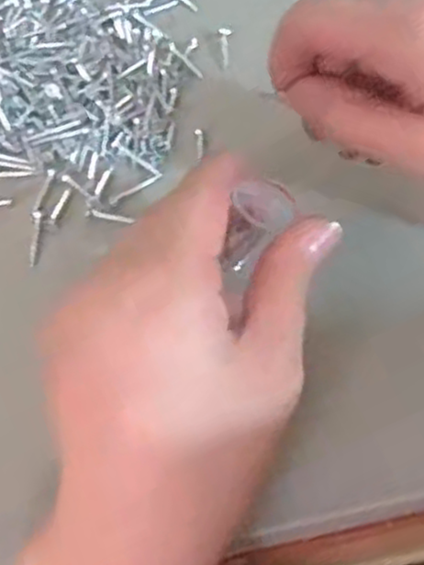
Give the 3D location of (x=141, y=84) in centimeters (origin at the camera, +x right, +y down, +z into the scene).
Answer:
(-3.7, -10.6, 37.8)

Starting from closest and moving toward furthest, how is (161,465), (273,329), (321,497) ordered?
(161,465)
(273,329)
(321,497)

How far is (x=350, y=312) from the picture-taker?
342mm

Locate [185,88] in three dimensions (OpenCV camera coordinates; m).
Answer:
(-0.014, -0.105, 0.387)

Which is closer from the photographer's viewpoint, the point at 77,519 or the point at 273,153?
the point at 77,519

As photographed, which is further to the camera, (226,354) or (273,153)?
(273,153)

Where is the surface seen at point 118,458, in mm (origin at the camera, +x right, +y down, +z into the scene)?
(-28, 51, 221)

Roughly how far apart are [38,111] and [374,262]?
183mm

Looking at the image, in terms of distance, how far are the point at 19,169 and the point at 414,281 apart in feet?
0.641

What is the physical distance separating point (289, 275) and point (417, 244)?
112 millimetres

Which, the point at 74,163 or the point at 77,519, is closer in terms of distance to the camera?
the point at 77,519

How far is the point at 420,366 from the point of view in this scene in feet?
1.117

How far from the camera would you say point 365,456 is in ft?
1.093

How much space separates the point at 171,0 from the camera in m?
0.431

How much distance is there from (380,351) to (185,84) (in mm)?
171

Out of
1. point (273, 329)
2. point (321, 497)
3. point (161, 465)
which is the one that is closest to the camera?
point (161, 465)

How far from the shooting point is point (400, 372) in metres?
0.340

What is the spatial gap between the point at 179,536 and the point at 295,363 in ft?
0.209

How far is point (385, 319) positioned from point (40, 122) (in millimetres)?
193

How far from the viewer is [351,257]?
1.124 ft

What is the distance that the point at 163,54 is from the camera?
1.297ft

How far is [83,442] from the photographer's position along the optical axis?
0.746ft

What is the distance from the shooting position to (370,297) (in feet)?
1.123
